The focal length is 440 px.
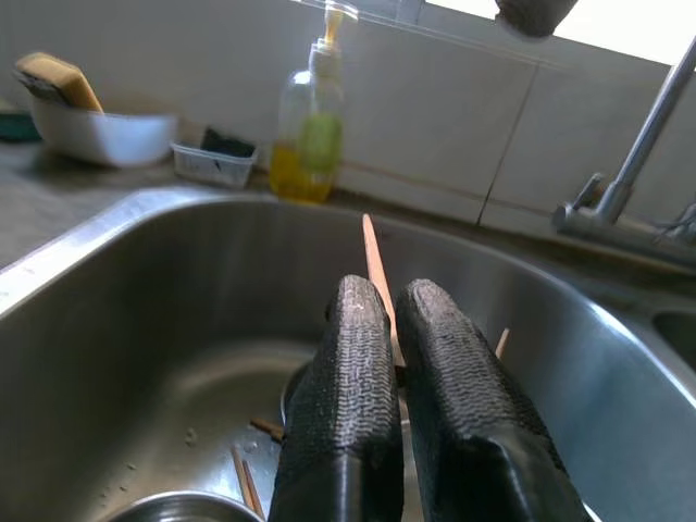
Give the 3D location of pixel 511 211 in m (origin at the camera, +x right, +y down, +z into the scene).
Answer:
(0.197, -0.059, 0.533)

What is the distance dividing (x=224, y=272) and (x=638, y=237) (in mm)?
411

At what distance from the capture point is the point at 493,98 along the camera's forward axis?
0.48m

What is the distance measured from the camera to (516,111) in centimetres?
48.4

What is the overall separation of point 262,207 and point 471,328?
0.40 meters

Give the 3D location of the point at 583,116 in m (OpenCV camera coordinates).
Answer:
(0.257, -0.158, 0.481)

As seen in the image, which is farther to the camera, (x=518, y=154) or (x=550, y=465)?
(x=518, y=154)

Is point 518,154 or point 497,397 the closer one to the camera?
point 497,397

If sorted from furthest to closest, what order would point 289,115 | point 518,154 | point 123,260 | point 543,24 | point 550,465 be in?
point 518,154 → point 289,115 → point 123,260 → point 543,24 → point 550,465

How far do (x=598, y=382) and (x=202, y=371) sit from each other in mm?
395

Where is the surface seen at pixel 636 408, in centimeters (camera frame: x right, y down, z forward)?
(23.3, 12.1, 35.6)

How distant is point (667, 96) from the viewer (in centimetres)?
36.9

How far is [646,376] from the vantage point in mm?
356

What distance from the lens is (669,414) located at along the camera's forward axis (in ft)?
1.08

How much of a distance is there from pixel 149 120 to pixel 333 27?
0.641ft

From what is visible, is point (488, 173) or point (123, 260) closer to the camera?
point (123, 260)

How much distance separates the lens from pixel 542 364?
0.45 m

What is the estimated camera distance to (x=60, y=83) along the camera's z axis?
0.37 metres

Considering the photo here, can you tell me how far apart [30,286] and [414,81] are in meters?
0.40

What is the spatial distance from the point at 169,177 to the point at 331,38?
211 mm

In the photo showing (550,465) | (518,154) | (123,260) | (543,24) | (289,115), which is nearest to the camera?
(550,465)

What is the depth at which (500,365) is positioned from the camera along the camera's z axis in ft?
0.23

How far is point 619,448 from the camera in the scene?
36.1cm
